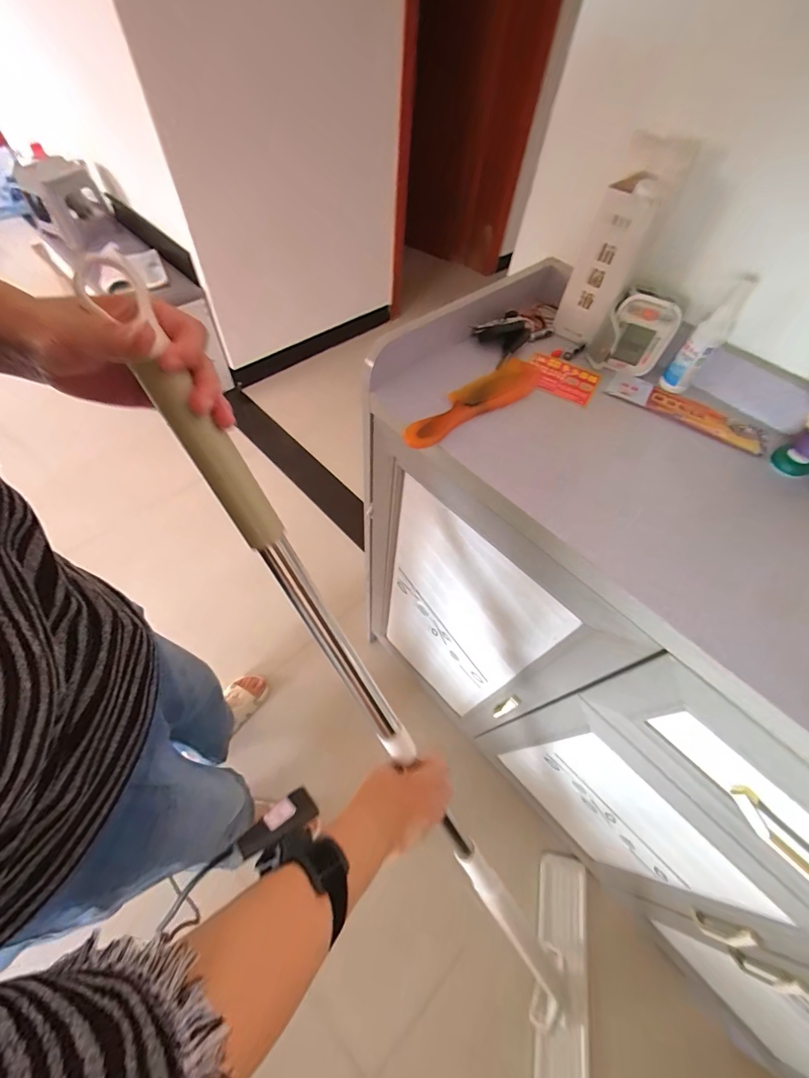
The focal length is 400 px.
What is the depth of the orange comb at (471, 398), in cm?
45.0
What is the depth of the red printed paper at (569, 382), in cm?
49.2
